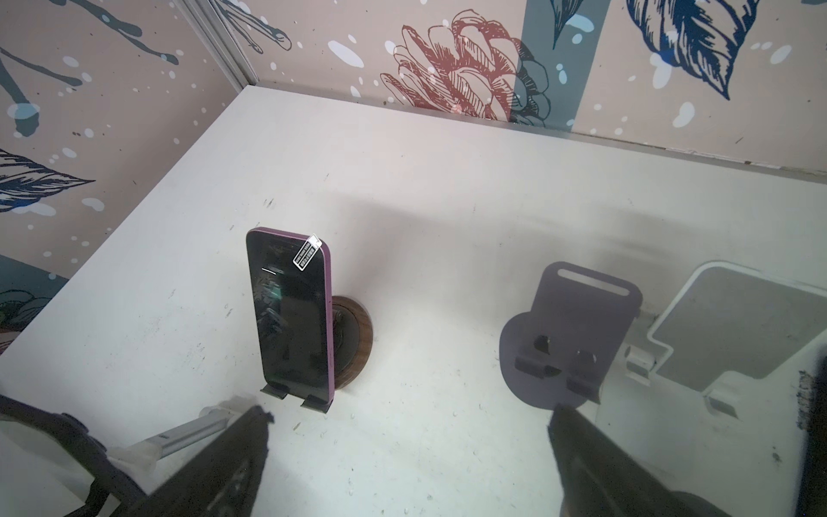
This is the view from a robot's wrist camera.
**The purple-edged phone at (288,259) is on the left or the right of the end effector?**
Left, I think.

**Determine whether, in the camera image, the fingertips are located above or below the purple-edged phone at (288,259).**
The fingertips appear below the purple-edged phone at (288,259) in the camera image.

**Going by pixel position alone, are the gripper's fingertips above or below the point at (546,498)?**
In the photo, the gripper's fingertips are above the point at (546,498).

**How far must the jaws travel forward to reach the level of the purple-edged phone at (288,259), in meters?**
Around 0.131 m forward.

